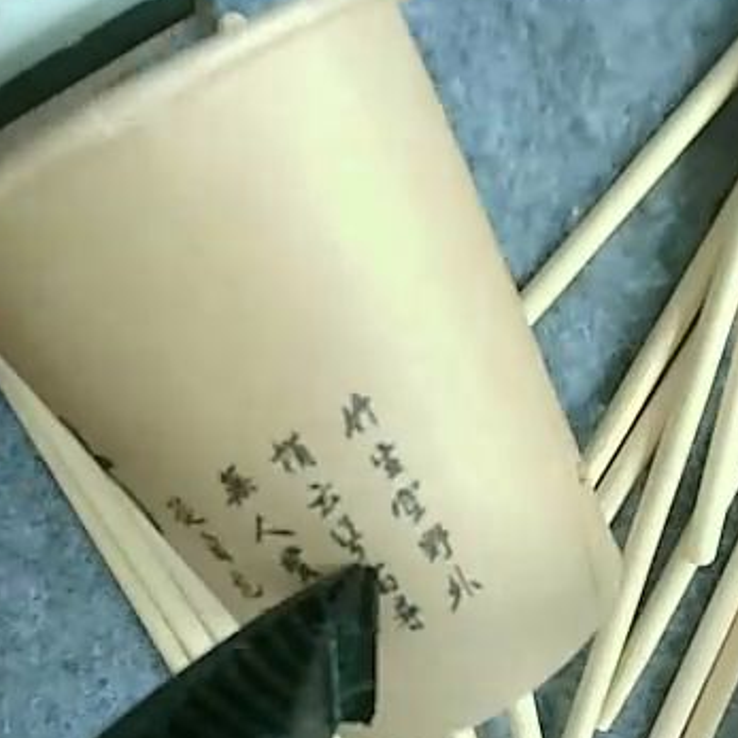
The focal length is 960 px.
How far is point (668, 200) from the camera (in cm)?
17.3
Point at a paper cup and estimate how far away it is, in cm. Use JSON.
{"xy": [260, 328], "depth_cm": 11.1}
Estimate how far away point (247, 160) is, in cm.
10.5
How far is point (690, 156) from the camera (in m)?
0.17
